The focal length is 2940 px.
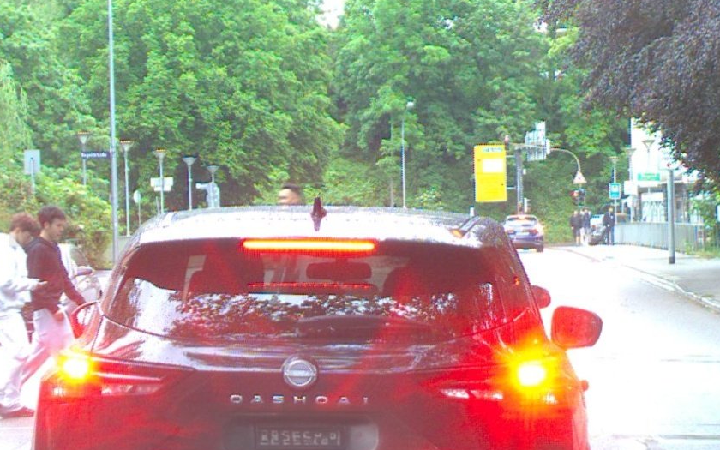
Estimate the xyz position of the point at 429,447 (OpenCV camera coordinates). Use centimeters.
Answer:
(21, 66, 880)

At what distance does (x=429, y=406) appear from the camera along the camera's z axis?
28.9 feet

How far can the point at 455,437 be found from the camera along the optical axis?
8.84m

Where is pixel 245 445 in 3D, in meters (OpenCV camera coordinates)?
(-0.34, 0.66, 8.83)

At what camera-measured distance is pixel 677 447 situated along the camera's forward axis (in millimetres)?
20493

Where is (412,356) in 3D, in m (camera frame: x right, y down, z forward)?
(0.16, 0.39, 8.81)

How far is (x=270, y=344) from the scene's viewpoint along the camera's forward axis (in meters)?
8.88

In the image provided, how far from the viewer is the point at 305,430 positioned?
8820mm

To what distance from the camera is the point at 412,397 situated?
8823 mm

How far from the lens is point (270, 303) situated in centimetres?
891

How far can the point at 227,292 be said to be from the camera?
29.0 ft

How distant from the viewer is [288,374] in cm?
882
